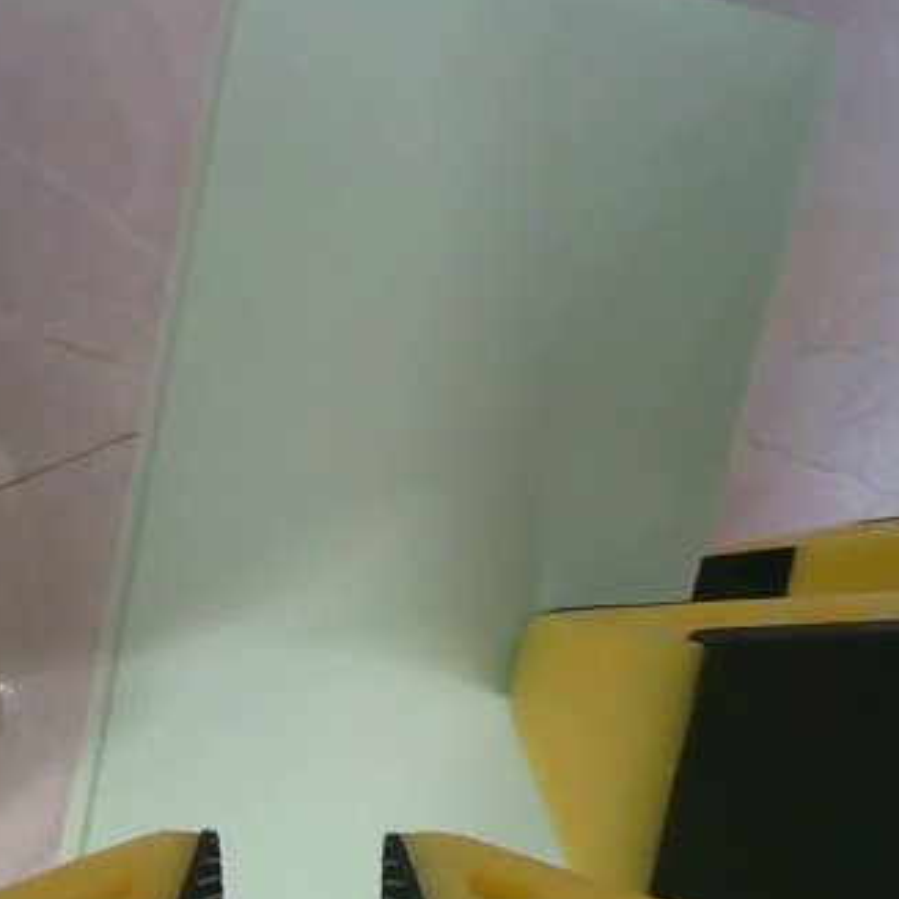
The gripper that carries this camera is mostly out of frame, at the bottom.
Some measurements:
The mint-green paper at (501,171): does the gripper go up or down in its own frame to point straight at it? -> up
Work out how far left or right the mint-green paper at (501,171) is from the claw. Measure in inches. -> right by 0.9 inches
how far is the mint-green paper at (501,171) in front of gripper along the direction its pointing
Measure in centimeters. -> 5.6 centimeters
